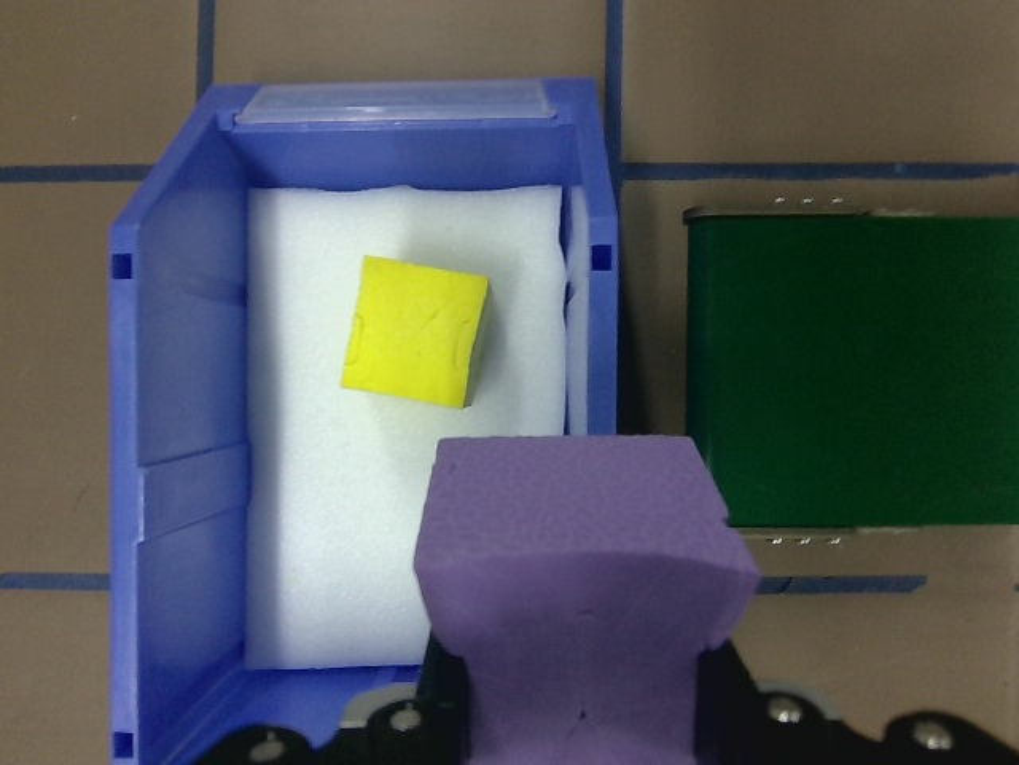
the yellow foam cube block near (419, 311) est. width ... 0.06 meters
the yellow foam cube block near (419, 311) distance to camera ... 0.34 meters
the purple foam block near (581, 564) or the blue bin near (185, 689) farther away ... the blue bin
